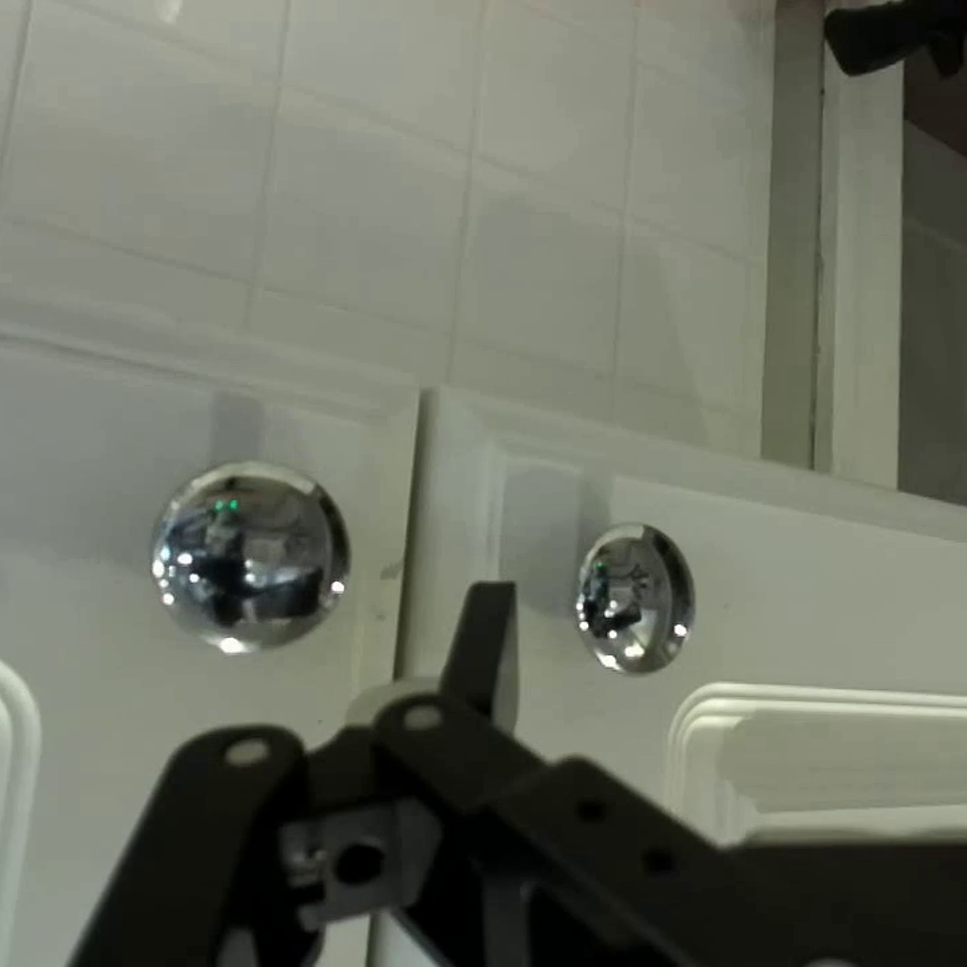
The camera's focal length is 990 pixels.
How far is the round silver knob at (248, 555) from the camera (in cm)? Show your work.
True size ≈ 3.0 cm
Edges: (157, 586), (344, 523)
Size in the image = √((344 − 157)² + (586 − 523)²) = 197 px
Distance = focal length × true size ÷ size in the image = 990 × 3.0 ÷ 197 = 15.1 cm
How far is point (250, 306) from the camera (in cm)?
49.1
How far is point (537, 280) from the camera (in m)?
0.592
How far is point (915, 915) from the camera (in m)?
0.086
